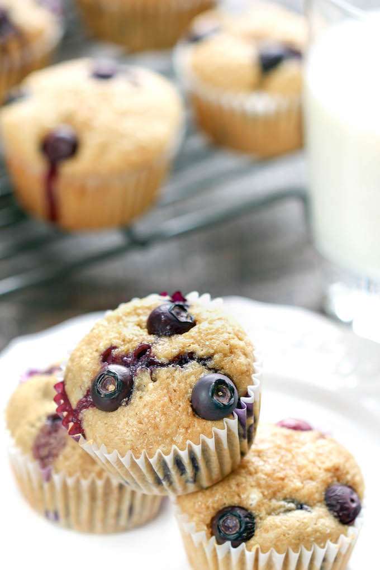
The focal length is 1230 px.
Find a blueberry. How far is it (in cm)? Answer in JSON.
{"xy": [112, 388], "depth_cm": 40.5}
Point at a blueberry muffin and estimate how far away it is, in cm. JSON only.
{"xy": [163, 392], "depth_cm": 40.8}
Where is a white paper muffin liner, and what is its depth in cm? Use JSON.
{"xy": [194, 455], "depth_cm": 40.9}
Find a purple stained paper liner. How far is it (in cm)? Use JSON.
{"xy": [81, 499], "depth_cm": 45.5}
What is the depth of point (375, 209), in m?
0.535
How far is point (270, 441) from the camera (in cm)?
44.3
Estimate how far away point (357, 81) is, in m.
0.520
